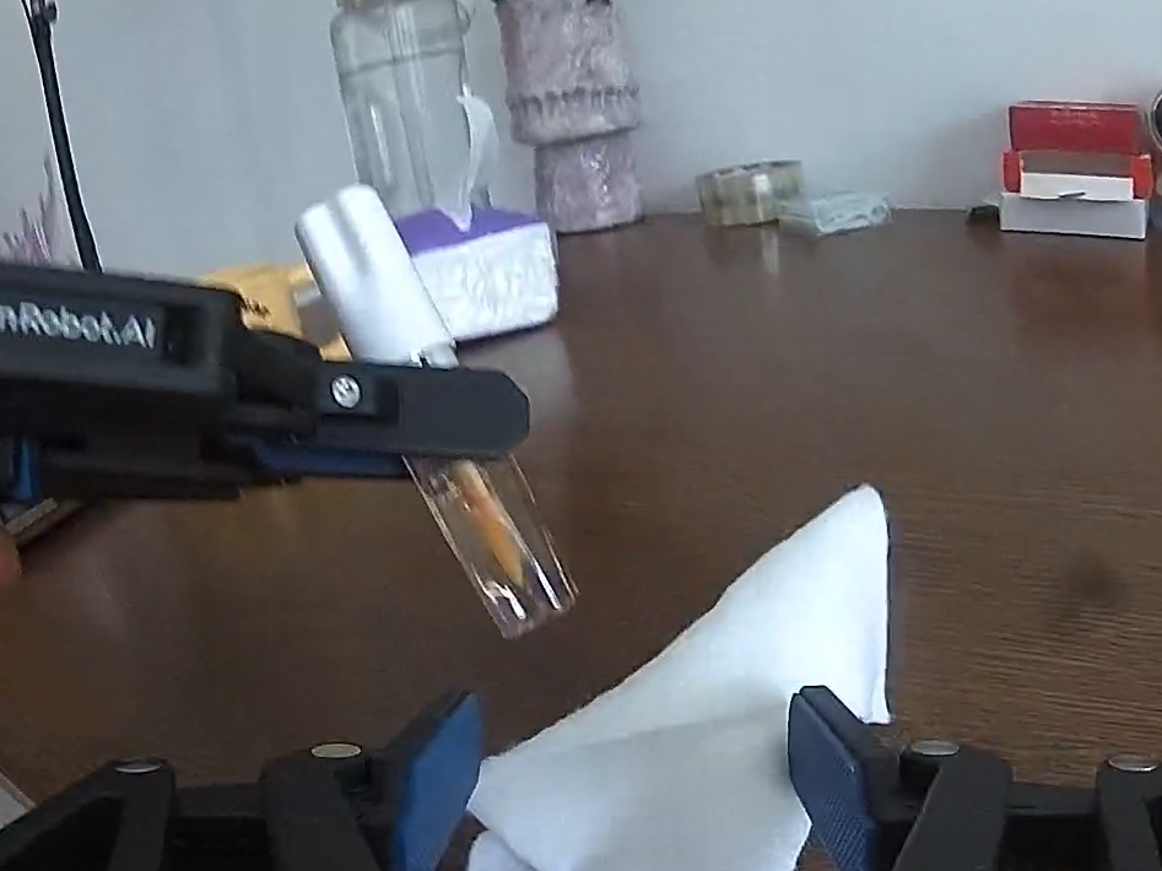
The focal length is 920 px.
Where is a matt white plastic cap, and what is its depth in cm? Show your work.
Location: (351, 244)
Edges: (334, 309), (415, 267)
Span in the image = sqrt((415 - 334)^2 + (309 - 267)^2) = 91 px
True span: about 2.0 cm
Depth = focal length * true span / span in the image = 920 * 2.0 / 91 = 20.2 cm
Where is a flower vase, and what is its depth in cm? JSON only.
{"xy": [569, 84], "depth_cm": 77.9}
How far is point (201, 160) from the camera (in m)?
1.23
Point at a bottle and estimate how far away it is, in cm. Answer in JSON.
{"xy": [419, 134], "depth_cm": 64.7}
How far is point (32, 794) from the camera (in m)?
0.21
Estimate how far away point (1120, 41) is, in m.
0.62
